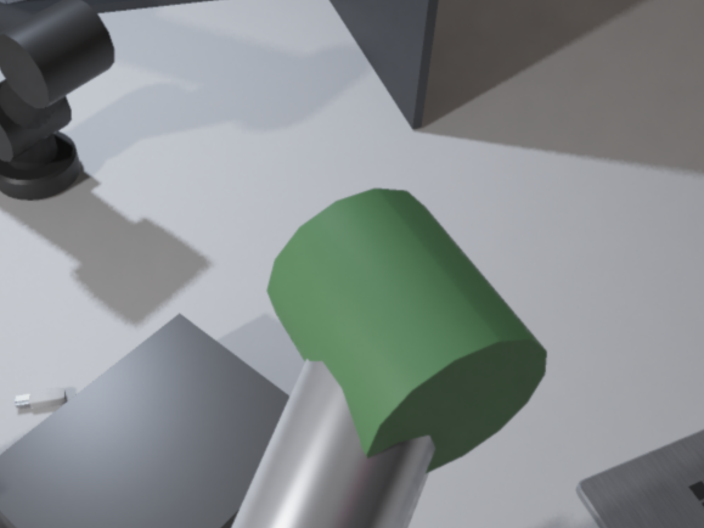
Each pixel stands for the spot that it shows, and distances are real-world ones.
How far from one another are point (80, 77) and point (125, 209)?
0.224 m

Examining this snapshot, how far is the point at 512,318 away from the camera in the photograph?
0.315m

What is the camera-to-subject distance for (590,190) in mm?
1134

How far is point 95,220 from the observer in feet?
3.462

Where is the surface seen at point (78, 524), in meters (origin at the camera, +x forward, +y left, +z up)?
(0.706, 0.232, -0.221)

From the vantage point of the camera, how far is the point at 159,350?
2.728 ft

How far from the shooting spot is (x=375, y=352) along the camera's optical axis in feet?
1.000

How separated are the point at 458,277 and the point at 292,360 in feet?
2.041

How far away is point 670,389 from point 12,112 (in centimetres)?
80.4

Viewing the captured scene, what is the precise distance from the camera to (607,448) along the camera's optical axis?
2.857 feet

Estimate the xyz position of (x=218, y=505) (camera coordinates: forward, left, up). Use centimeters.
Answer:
(72.5, 11.6, -20.9)

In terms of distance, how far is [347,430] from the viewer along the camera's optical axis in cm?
31.3

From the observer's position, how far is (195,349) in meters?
0.834

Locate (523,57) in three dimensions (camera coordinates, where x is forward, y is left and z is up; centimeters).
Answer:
(133.6, -26.9, 32.3)

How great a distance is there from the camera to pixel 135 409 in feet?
2.576
